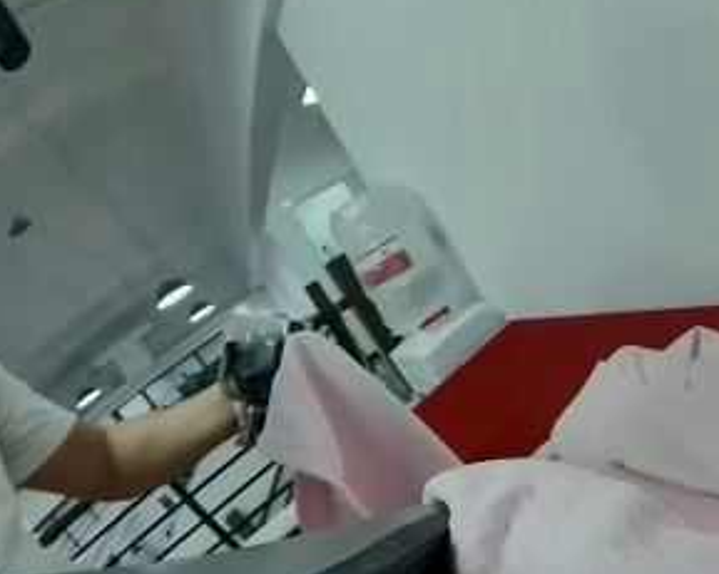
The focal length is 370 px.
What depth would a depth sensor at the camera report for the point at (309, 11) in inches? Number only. 44.8
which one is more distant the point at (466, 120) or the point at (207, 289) point at (207, 289)
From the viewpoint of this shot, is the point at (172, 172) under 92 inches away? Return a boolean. false
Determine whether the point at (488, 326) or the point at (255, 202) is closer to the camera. point at (488, 326)
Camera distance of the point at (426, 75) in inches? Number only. 33.4
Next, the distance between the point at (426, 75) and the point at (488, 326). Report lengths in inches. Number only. 27.9
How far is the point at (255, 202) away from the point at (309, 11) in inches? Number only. 97.1
